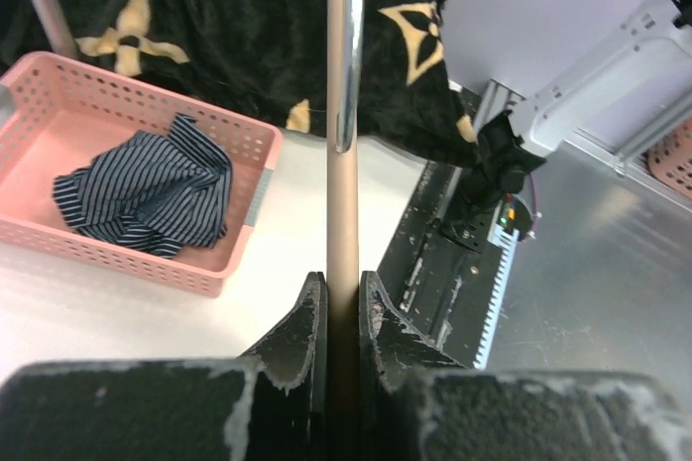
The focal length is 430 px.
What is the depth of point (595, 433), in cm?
3.1
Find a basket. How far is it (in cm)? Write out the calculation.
Pixel: (80, 108)
Edge pixels: (69, 258), (126, 78)
Apparent size = √((126 - 69)² + (258 - 78)²) = 189 px
Actual size ≈ 21.5 cm
Distance = focal length × actual size / apparent size = 430 × 21.5 / 189 = 48.9 cm
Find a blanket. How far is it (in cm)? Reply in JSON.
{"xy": [217, 42], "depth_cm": 51.1}
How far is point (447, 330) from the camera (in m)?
0.54
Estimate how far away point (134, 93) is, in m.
0.51
